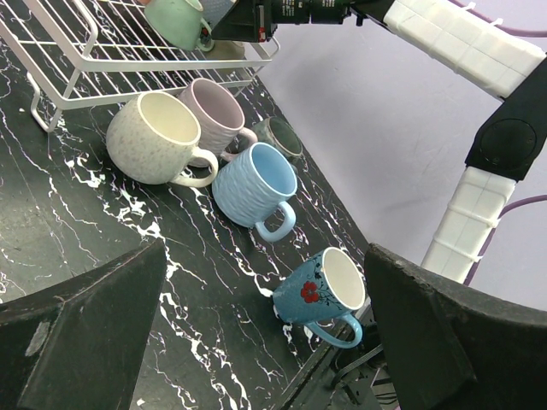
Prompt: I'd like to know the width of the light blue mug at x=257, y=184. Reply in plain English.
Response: 4.8 inches

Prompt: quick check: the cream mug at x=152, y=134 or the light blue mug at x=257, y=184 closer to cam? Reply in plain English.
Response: The cream mug, I think.

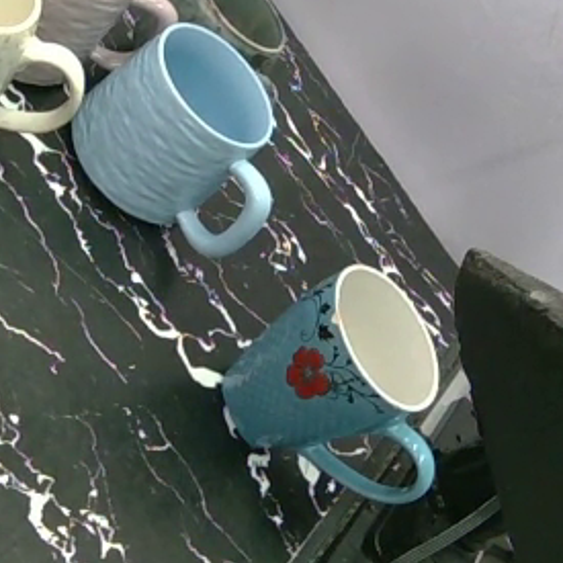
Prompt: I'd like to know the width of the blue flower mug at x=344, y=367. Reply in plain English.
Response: 4.4 inches

